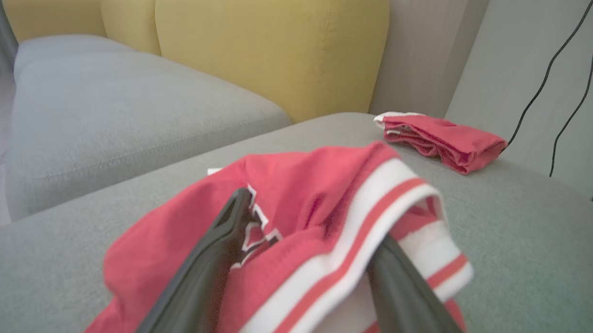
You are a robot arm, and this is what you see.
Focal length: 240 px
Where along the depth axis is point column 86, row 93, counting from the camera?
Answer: ~0.526 m
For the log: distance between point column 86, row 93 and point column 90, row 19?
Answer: ~2.026 m
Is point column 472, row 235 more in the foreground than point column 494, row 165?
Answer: yes
